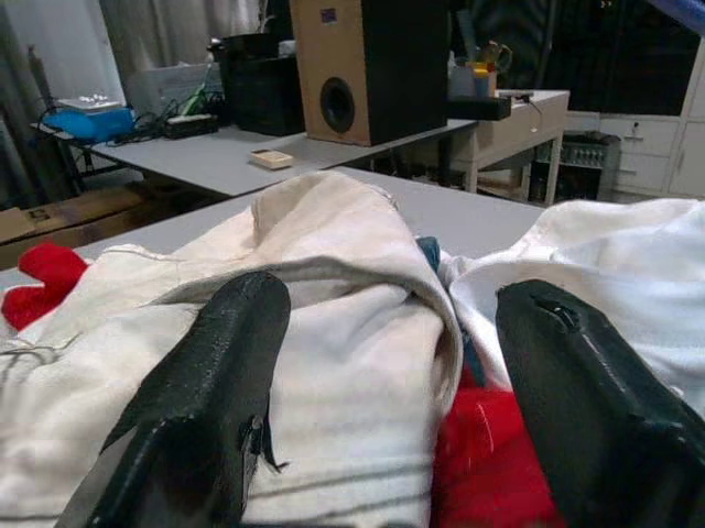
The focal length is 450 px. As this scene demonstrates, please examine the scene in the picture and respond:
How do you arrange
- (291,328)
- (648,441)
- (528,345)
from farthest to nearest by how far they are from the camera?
1. (291,328)
2. (528,345)
3. (648,441)

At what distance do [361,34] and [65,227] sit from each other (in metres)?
0.80

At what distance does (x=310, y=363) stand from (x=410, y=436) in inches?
1.27

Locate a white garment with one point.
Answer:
(332, 319)

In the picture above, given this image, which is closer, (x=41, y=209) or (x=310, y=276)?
(x=310, y=276)

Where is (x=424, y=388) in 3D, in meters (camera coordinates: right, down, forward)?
(0.019, 0.035, 0.125)

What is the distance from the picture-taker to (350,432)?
0.359 ft

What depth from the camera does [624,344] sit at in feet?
0.24

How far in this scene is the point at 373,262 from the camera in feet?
0.50

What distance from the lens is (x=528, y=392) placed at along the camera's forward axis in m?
0.08

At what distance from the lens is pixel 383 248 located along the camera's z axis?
167 millimetres

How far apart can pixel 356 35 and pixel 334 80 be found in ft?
0.34

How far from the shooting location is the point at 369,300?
0.14m

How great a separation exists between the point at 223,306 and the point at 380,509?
58mm

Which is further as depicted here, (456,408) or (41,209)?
(41,209)

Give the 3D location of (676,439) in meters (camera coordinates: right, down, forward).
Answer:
(0.042, 0.023, 0.058)

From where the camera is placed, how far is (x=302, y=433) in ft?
0.34

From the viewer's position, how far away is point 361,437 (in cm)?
11.0
